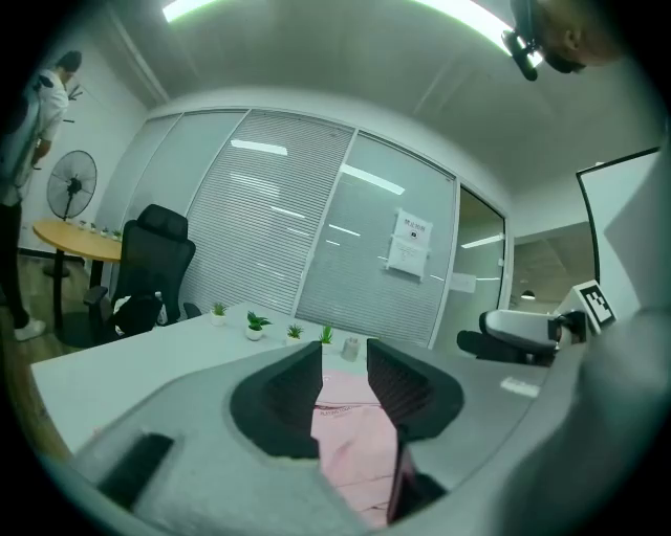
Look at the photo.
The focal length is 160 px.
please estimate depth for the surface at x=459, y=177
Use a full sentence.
From where the picture was taken, the surface at x=459, y=177 is about 129.7 cm away.
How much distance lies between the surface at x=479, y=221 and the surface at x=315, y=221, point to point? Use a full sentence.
A string stretched from the surface at x=479, y=221 to the surface at x=315, y=221 would measure 177.0 cm.
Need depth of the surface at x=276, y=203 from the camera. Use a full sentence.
The camera's distance to the surface at x=276, y=203 comes out to 104.4 cm.
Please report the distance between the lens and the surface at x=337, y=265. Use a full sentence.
The estimated depth of the surface at x=337, y=265 from the camera is 108.0 cm.
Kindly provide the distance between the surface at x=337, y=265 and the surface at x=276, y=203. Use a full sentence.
The estimated distance from the surface at x=276, y=203 to the surface at x=337, y=265 is 62.2 cm.
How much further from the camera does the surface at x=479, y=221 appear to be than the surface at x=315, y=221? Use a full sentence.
How much farther the surface at x=479, y=221 is than the surface at x=315, y=221 from the camera: 33.0 cm.
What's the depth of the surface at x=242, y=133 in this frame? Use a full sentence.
Measured from the camera, the surface at x=242, y=133 is 104.8 cm away.
